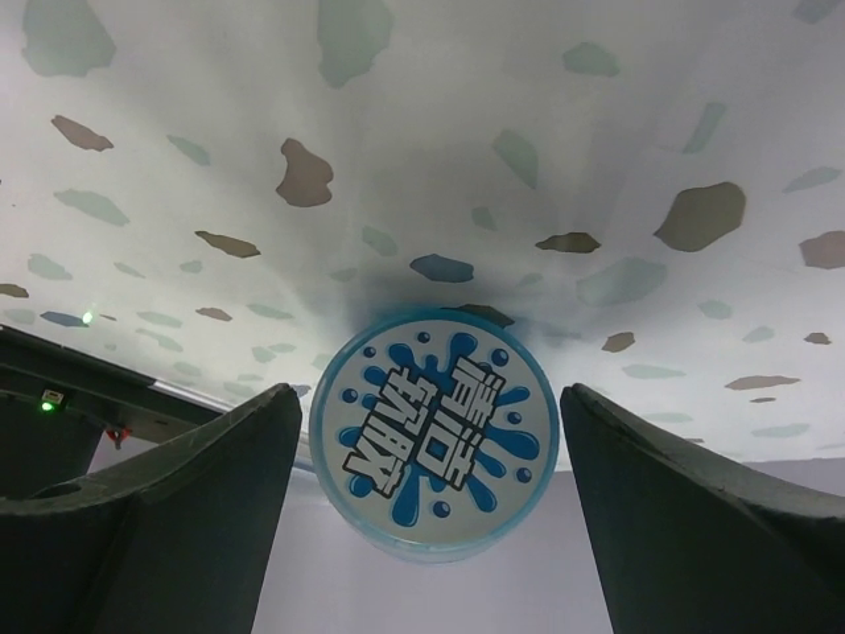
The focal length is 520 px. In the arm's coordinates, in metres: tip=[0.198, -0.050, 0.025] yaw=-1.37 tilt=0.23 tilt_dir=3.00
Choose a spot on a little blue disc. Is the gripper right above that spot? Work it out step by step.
Little blue disc: at (436, 435)
Going straight down, the gripper lands at: (433, 327)
Gap right in the picture ≈ 0.004 m
Gap up in the picture ≈ 0.019 m (measured parallel to the ground, though from here the point appears below the landing spot)
Picture right, in the arm's axes = (cos(yaw), sin(yaw)) = (cos(-1.37), sin(-1.37)) = (0.199, -0.980)
Picture up, in the arm's axes = (-sin(yaw), cos(yaw)) = (0.980, 0.199)
Move = gap right · picture right + gap up · picture up = 0.004 · (0.199, -0.980) + 0.019 · (0.980, 0.199) = (0.019, 0.000) m
New position = tip + move = (0.198, -0.050) + (0.019, 0.000) = (0.217, -0.050) m
Length of the move = √(0.019² + 0.000²) = 0.019 m
Lined up (within 0.02 m)? 0.019 < 0.02, so yes
